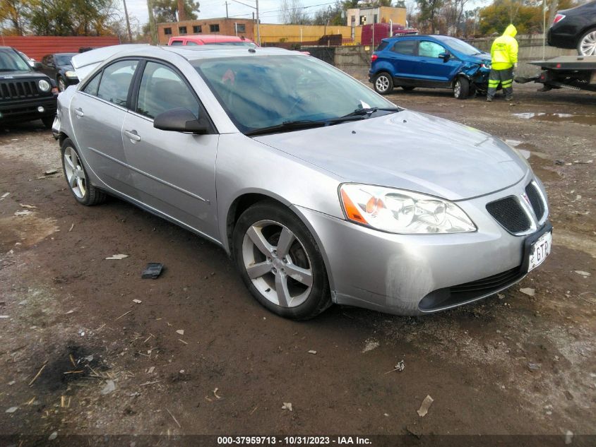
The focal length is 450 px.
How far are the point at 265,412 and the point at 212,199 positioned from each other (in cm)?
146

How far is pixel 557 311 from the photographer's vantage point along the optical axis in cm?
295

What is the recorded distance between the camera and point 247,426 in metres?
2.13

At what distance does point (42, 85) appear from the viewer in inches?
388

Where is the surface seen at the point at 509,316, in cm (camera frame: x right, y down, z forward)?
(136, 60, 292)

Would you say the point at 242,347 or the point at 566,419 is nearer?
the point at 566,419

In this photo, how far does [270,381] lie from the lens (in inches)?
95.0

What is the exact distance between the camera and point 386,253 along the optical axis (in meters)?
2.30

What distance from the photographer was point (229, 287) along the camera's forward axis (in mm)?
3371

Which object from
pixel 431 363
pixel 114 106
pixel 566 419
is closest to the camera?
pixel 566 419

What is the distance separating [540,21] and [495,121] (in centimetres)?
3830

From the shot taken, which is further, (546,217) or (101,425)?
(546,217)

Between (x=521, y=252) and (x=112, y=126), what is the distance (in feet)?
11.0

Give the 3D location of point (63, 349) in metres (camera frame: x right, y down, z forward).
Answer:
(-1.39, 0.75, 2.68)

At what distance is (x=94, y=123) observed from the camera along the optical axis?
420 centimetres

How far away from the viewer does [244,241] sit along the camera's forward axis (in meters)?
3.00

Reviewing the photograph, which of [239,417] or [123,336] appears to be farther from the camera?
[123,336]

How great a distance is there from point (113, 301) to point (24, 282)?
0.85 m

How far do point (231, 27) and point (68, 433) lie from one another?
2511 inches

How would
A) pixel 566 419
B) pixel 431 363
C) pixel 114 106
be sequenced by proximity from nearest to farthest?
1. pixel 566 419
2. pixel 431 363
3. pixel 114 106

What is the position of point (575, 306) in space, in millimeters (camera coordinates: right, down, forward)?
(1832, 551, 2990)

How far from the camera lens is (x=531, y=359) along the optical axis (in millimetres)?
2509

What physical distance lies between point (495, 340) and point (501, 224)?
73 cm
